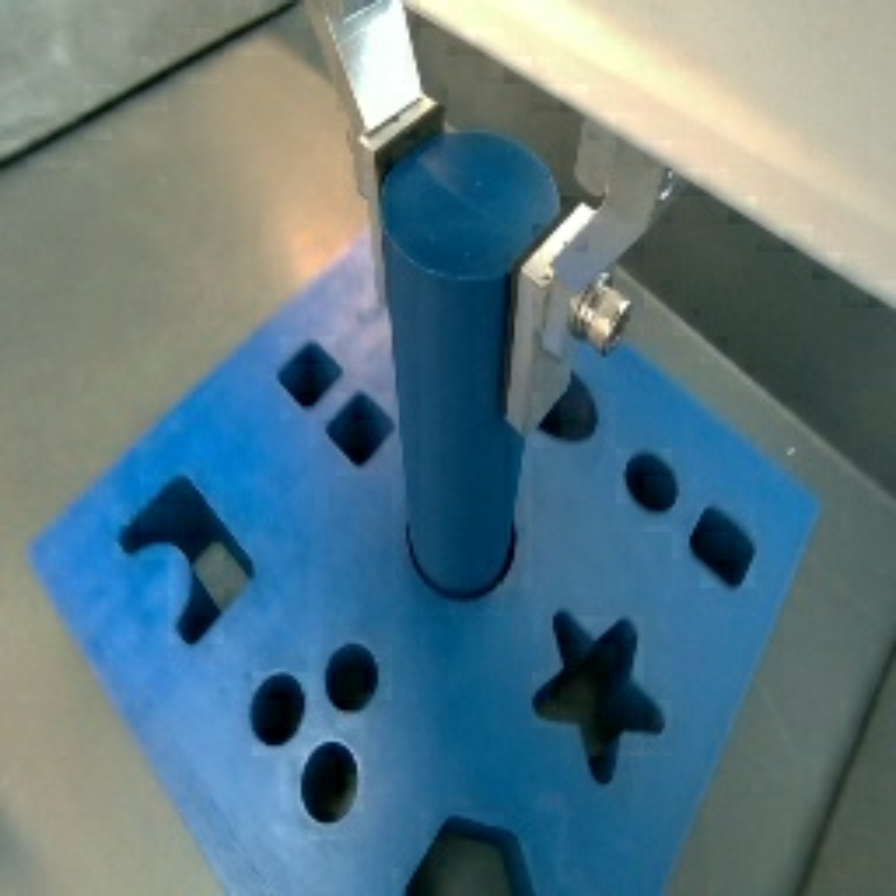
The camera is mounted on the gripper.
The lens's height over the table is 247 mm.
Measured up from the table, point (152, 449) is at 52 mm.
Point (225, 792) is 51 mm above the table.
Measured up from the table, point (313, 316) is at 53 mm.
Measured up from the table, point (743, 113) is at 208 mm.
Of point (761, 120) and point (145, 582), point (145, 582) is lower.
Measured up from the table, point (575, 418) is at 33 mm.
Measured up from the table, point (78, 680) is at 0 mm.
